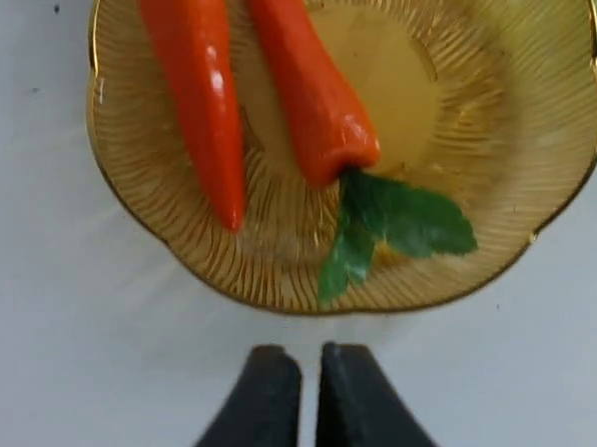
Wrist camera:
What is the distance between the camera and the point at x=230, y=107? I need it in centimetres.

42.4

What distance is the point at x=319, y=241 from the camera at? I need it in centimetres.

44.0

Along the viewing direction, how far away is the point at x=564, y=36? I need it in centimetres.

44.3

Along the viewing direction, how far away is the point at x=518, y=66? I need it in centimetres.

45.6

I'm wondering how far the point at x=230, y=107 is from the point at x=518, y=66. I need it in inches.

5.8

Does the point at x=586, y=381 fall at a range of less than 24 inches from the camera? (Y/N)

Y.

